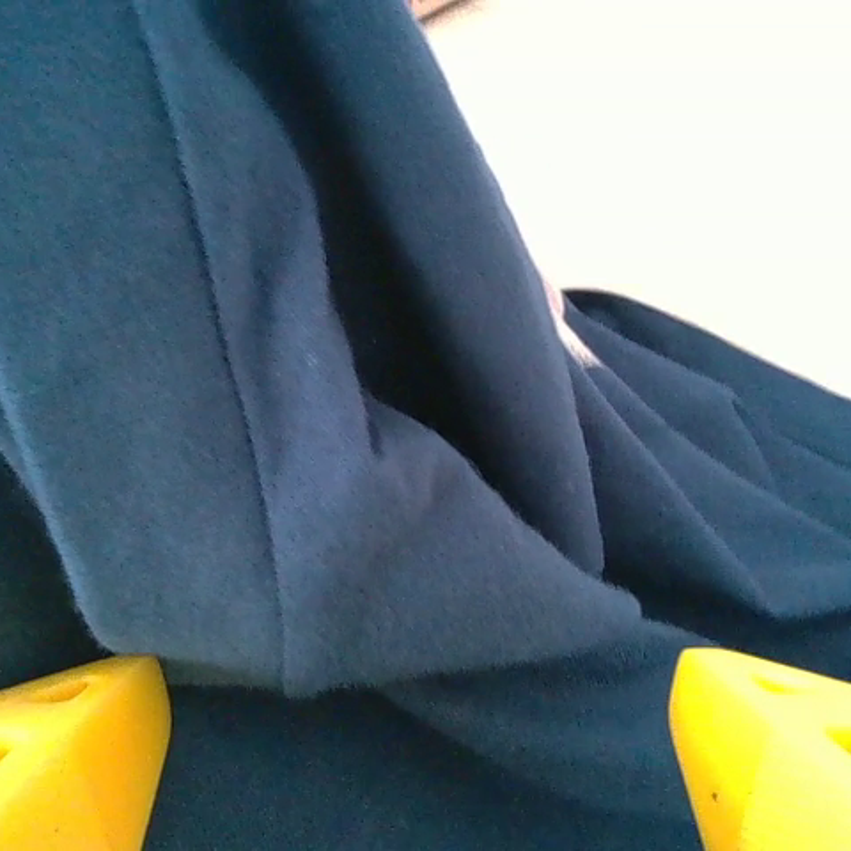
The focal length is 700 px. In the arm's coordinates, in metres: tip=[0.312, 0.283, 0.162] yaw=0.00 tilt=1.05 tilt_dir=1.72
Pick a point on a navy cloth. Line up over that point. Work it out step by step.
Navy cloth: pixel (220, 390)
Where the gripper would land: (417, 690)
Error right in the picture ≈ -0.011 m
Error up in the picture ≈ 0.024 m
Picture right, in the arm's axes = (cos(yaw), sin(yaw)) = (cos(0.00), sin(0.00)) = (1.000, 0.000)
Picture up, in the arm's axes = (-sin(yaw), cos(yaw)) = (0.000, 1.000)
Move = error right × picture right + error up × picture up = -0.011 × (1.000, 0.000) + 0.024 × (0.000, 1.000) = (-0.011, 0.024) m
New position = tip + move = (0.312, 0.283) + (-0.011, 0.024) = (0.301, 0.307) m
Length of the move = √((-0.011)² + 0.024²) = 0.026 m
Lined up before moving (within 0.02 m)? 0.026 ≥ 0.02, so no
